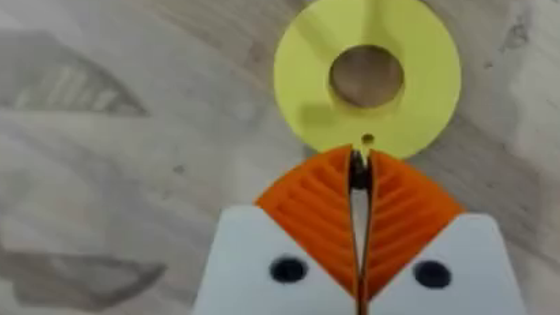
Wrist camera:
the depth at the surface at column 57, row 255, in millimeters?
It's about 331 mm away.
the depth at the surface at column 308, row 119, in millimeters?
It's roughly 240 mm from the lens.
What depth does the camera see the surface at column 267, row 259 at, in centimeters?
It's about 14.8 cm away.
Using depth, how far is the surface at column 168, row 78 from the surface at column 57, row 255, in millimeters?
I'd say 146 mm.
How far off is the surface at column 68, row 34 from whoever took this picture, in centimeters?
Its depth is about 25.7 cm.
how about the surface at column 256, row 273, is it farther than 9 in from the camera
no
